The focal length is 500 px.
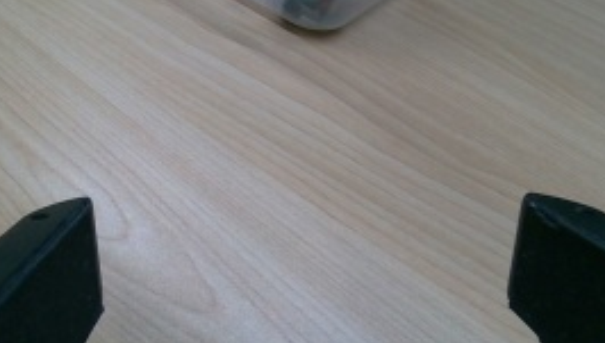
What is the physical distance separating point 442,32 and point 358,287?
0.608ft

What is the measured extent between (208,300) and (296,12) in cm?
15.3

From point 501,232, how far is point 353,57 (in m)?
0.110

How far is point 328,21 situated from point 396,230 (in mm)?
117

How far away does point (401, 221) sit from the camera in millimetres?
185

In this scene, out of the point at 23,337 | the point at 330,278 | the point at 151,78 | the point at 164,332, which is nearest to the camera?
the point at 23,337

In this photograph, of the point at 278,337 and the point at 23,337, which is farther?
the point at 278,337

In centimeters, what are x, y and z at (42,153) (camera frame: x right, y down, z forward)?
(-9.0, -0.6, 16.5)

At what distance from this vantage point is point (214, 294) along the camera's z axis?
0.480 ft

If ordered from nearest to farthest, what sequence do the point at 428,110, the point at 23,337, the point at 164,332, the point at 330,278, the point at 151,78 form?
the point at 23,337 → the point at 164,332 → the point at 330,278 → the point at 151,78 → the point at 428,110

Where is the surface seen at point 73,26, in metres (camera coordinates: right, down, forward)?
(-0.103, -0.065, 0.215)

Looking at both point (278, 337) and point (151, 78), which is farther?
point (151, 78)

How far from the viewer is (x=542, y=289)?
9.0 cm

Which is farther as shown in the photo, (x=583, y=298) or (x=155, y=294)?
(x=155, y=294)

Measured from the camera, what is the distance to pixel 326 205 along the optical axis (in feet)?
0.594

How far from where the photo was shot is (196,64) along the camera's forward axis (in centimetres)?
21.7

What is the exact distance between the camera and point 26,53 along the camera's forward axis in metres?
0.196

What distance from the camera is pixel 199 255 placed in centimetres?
15.4

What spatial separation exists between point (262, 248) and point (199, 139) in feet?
0.173

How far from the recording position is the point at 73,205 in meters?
0.084

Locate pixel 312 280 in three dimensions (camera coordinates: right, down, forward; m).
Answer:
(0.003, 0.035, 0.158)

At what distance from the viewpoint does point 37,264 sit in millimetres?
67

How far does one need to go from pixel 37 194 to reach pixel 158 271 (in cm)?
4.8
